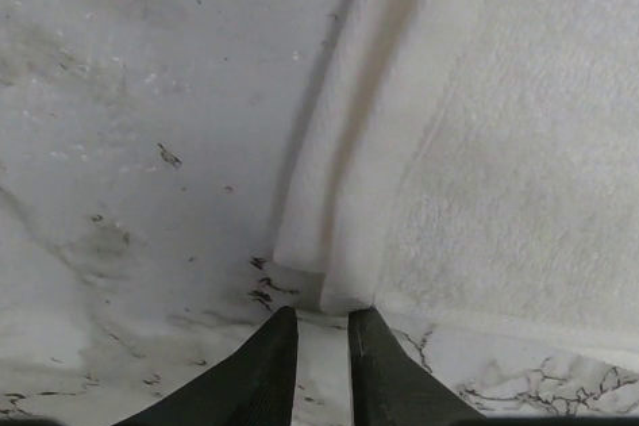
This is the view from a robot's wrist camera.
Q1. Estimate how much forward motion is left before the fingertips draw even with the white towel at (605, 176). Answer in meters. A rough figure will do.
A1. 0.02

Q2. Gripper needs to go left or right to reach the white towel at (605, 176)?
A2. right

